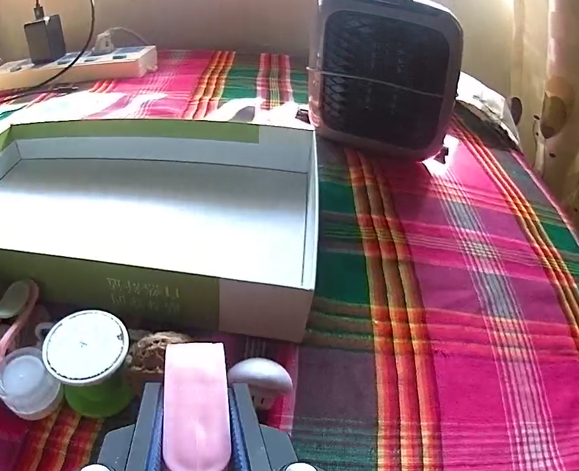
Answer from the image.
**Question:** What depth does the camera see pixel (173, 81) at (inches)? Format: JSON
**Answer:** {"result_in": 17.6}

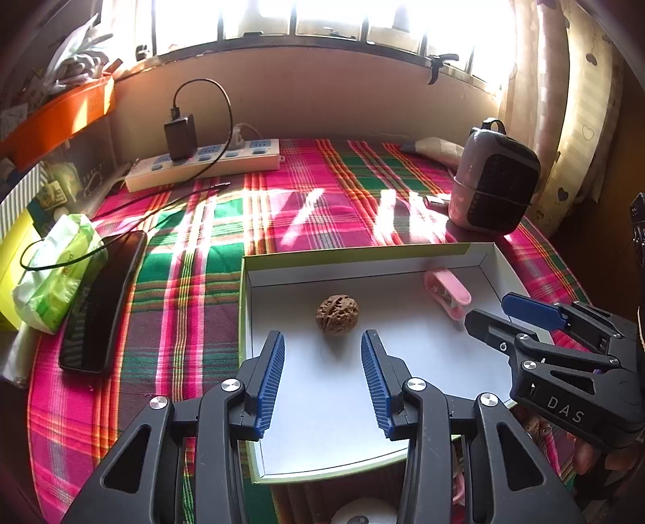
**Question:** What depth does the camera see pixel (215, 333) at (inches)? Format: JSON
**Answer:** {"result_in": 6.6}

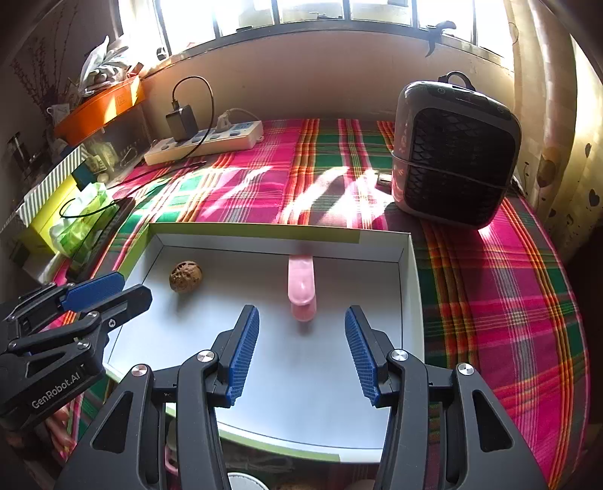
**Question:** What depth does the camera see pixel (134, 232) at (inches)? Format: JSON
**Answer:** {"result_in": 9.8}

